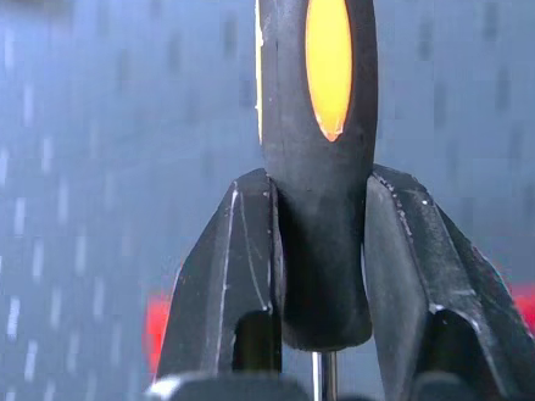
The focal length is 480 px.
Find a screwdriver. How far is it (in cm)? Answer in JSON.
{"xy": [317, 53], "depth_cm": 8.9}
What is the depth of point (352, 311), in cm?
9.1
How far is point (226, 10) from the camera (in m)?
0.21
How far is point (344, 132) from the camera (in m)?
0.09
